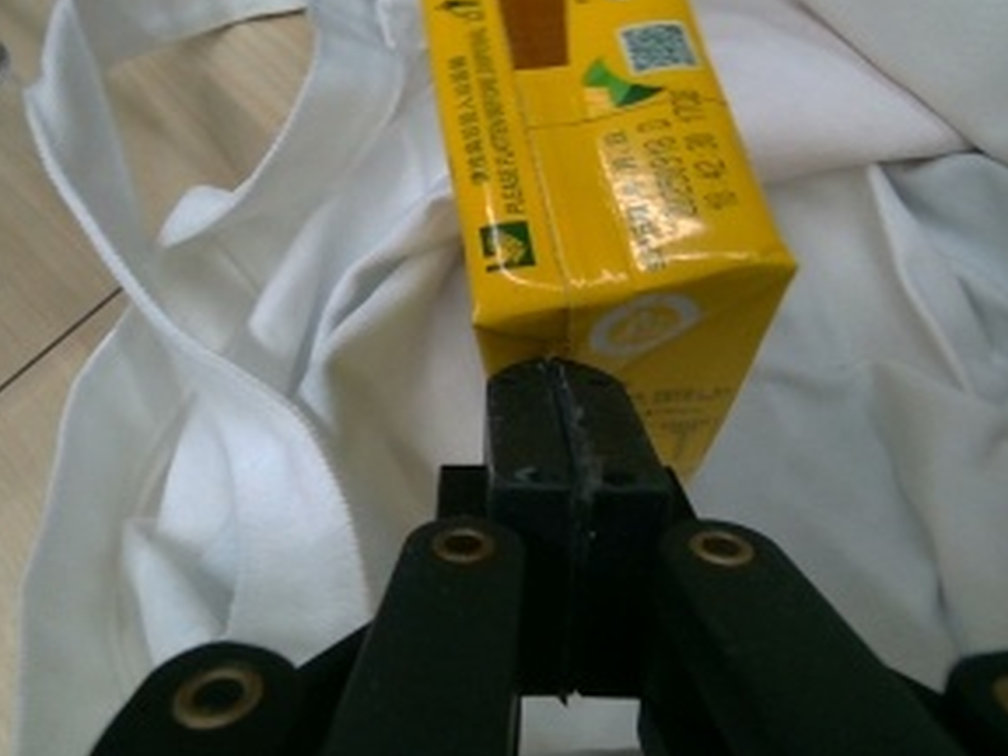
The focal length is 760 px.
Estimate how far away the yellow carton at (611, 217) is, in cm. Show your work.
Real size ~ 4.1 cm
Edges: (462, 248), (757, 188)
Size in pixels = sqrt((757 - 462)**2 + (248 - 188)**2) = 301 px
Distance = focal length * real size / size in pixels = 760 * 4.1 / 301 = 10.4 cm
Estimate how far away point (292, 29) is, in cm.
27.8
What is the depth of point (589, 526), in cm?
7.3
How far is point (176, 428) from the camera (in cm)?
18.7
